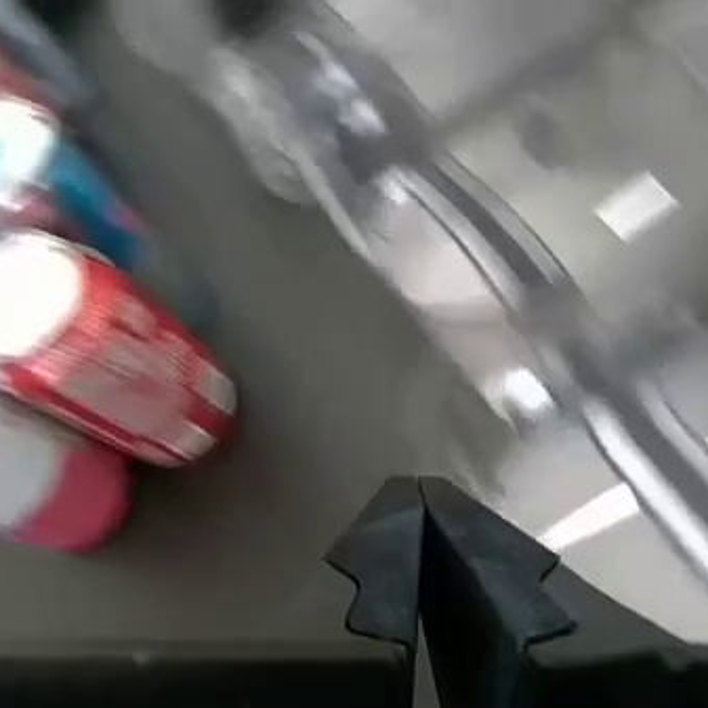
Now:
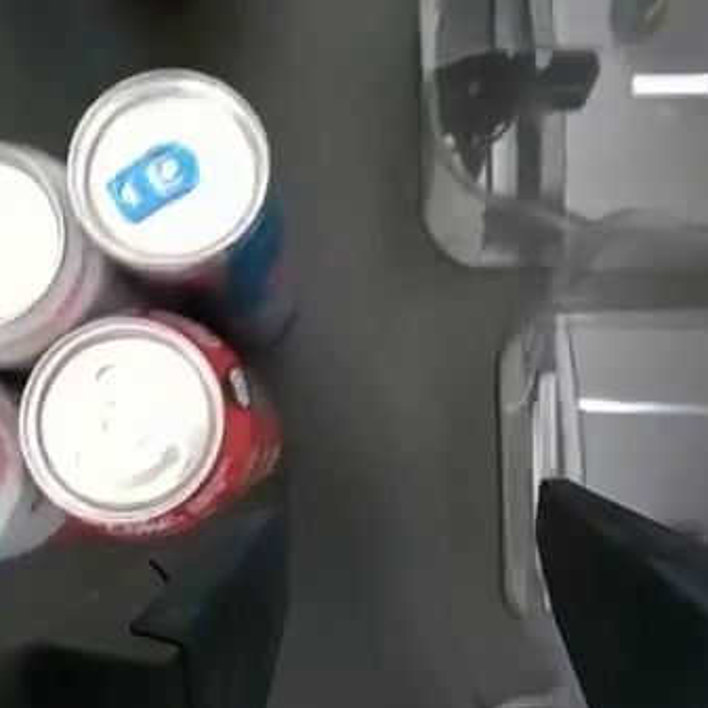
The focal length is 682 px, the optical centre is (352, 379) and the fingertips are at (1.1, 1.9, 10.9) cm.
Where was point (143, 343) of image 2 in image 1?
[4, 251]
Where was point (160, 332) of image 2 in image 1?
[12, 242]
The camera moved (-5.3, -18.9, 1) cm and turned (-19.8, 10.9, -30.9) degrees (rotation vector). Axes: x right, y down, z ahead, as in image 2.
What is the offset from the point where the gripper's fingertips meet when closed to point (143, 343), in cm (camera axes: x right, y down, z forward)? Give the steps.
Same point in image 1: (4, 251)
Lens distortion: small
With the camera's turn undone = (4, 251) rotated by (19.8, -10.9, 30.9) degrees = (-33, -322)
Shift in y = -322 - 343 = -665 px
Pixels from centre = -322 - 379 = -701 px
Depth = (focal length * move down - pixels from centre * move ahead) / shift = (682 * (-18.9) - (-701) * 1) / (-665) = (-12889.8 - (-701)) / (-665) = -12188.8 / (-665) = 18.3 cm
Right of the camera = (x - centre x) * depth / focal length = (143 - 352) * 18.3 / 682 = -5.6 cm
Down from the camera = (y - centre y) * depth / focal length = (343 - 379) * 18.3 / 682 = -1.0 cm
From the fingertips = (right, down, depth) - fingertips = (-5.6, -1.0, 18.3) - (1.1, 1.9, 10.9) = (-6.7, -2.9, 7.4) cm
If I closed now, would that point be between the fingertips? no
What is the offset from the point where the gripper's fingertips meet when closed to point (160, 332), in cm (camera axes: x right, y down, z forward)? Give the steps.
Same point in image 1: (12, 242)
Lens distortion: small
With the camera's turn undone = (12, 242) rotated by (19.8, -10.9, 30.9) degrees = (-18, -328)
Shift in y = -328 - 332 = -660 px
Pixels from centre = -328 - 379 = -707 px
Depth = (focal length * move down - pixels from centre * move ahead) / shift = (682 * (-18.9) - (-707) * 1) / (-660) = (-12889.8 - (-707)) / (-660) = -12182.8 / (-660) = 18.5 cm
Right of the camera = (x - centre x) * depth / focal length = (160 - 352) * 18.5 / 682 = -5.2 cm
Down from the camera = (y - centre y) * depth / focal length = (332 - 379) * 18.5 / 682 = -1.3 cm
From the fingertips = (right, down, depth) - fingertips = (-5.2, -1.3, 18.5) - (1.1, 1.9, 10.9) = (-6.3, -3.2, 7.6) cm
If I closed now, would that point be between the fingertips? no
